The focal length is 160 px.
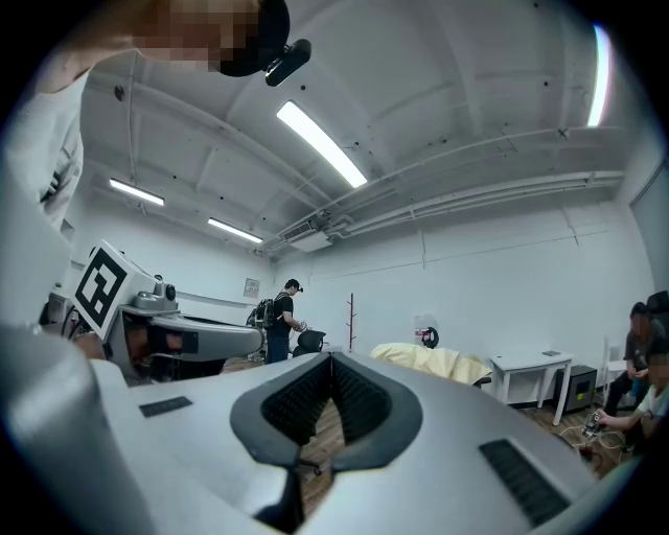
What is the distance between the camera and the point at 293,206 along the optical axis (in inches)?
122.18

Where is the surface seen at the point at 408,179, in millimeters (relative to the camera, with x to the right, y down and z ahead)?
(1186, -1499, 2175)

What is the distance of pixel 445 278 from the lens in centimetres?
194.8

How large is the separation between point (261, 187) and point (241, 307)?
3172mm

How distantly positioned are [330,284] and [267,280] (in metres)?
2.435

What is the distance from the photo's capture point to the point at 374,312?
8.237ft

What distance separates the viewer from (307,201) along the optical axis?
270.0 centimetres

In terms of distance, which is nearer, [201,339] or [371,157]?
[201,339]

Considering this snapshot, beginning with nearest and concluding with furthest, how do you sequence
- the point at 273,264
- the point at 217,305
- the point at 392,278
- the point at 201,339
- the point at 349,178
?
the point at 201,339 < the point at 349,178 < the point at 392,278 < the point at 217,305 < the point at 273,264

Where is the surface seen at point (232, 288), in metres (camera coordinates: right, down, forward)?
(-2.764, 0.445, 3.848)

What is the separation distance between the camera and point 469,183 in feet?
6.026

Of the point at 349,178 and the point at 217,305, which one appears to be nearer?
the point at 349,178

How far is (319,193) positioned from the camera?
2800 millimetres

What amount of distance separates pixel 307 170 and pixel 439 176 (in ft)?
7.208

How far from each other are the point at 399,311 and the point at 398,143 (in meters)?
2.564

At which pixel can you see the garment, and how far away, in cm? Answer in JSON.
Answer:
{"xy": [431, 362], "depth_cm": 32.6}

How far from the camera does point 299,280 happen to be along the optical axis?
4.014 meters

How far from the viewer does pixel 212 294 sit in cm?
342.7
